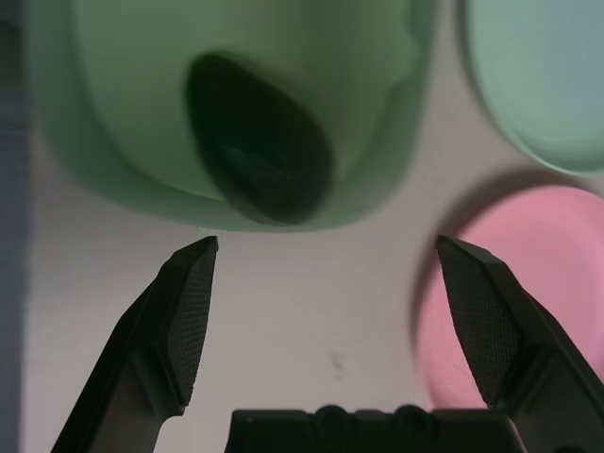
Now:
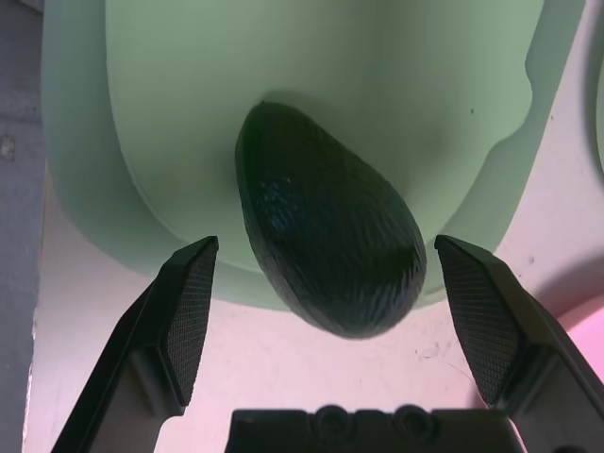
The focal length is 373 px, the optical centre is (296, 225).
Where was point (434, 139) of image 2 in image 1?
[345, 88]
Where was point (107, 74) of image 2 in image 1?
[87, 63]
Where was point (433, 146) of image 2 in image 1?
[345, 94]
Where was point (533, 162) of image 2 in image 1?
[425, 99]
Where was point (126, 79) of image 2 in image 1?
[103, 66]
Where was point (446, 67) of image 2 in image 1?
[344, 34]
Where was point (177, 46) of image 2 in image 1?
[139, 37]
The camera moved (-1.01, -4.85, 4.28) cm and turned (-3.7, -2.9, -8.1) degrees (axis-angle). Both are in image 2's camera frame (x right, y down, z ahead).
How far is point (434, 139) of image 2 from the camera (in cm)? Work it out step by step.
In image 1: (345, 88)
Lens distortion: small
Without the rotation = (345, 88) rotated by (3.7, 2.9, 8.1) degrees = (387, 69)
Disparity in y = 69 - 139 = -70 px
Pixels from centre = 69 - 225 = -156 px
Depth = (focal length * move down - pixels from centre * move ahead) / disparity = (373 * (-4.85) - (-156) * 4.28) / (-70) = (-1809.05 - (-667.68)) / (-70) = -1141.37 / (-70) = 16.3 cm
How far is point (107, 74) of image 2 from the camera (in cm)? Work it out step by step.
In image 1: (87, 63)
Lens distortion: small
Without the rotation = (87, 63) rotated by (3.7, 2.9, 8.1) degrees = (131, 11)
Disparity in y = 11 - 74 = -63 px
Pixels from centre = 11 - 225 = -214 px
Depth = (focal length * move down - pixels from centre * move ahead) / disparity = (373 * (-4.85) - (-214) * 4.28) / (-63) = (-1809.05 - (-915.92)) / (-63) = -893.13 / (-63) = 14.2 cm
